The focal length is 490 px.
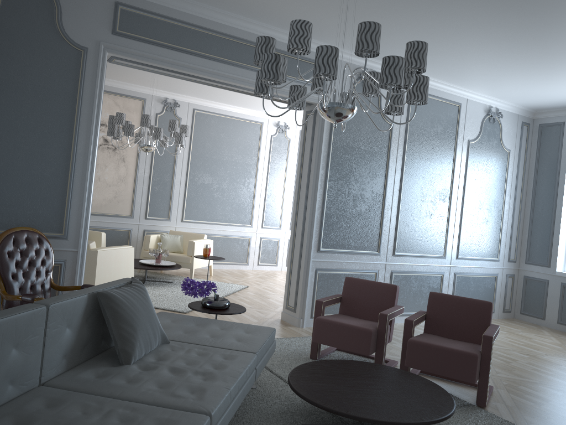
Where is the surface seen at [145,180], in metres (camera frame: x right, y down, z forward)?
(-2.13, -0.36, 7.57)

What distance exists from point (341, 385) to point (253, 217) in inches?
239

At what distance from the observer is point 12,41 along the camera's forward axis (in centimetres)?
343

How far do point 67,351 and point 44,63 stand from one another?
234 centimetres

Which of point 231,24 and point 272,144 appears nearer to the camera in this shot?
point 231,24

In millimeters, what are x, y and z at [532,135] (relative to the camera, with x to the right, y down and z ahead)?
(3321, -905, 6522)

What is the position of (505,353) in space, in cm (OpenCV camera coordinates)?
(208, 140, 458)

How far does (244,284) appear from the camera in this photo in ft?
23.0

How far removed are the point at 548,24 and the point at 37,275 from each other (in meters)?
4.16

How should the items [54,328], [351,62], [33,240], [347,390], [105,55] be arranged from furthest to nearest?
[351,62]
[105,55]
[33,240]
[347,390]
[54,328]

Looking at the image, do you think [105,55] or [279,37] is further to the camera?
[279,37]

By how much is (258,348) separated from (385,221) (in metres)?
2.95

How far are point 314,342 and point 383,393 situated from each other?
1236 mm

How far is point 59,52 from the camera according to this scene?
11.7 ft

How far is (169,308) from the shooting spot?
4945mm

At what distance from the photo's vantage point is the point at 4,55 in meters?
3.40

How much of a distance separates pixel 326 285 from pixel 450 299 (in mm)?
1513

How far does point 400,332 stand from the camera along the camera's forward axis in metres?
4.99

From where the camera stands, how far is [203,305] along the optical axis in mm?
3417

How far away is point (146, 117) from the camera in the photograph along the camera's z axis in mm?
5721

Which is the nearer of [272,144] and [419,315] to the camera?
[419,315]

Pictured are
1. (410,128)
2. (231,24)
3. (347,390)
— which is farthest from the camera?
(410,128)

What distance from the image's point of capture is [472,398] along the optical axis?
3.30 m
